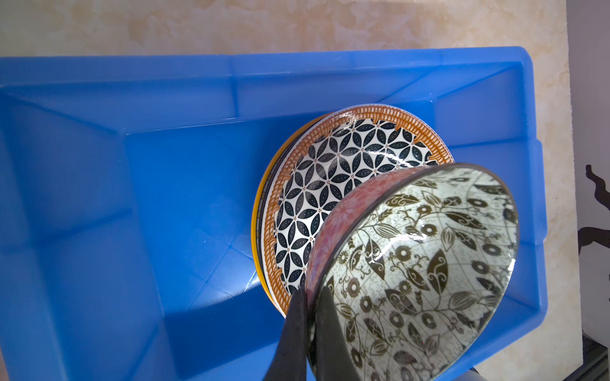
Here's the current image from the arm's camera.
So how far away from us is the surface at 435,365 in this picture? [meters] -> The camera is 0.126 meters from the surface at 435,365.
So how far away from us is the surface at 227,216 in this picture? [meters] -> The camera is 0.203 meters from the surface at 227,216.
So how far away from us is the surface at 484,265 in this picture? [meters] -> The camera is 0.127 meters from the surface at 484,265.
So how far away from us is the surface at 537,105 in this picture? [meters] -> The camera is 0.351 meters from the surface at 537,105.
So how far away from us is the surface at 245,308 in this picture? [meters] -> The camera is 0.212 meters from the surface at 245,308.
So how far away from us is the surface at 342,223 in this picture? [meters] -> The camera is 0.086 meters from the surface at 342,223.
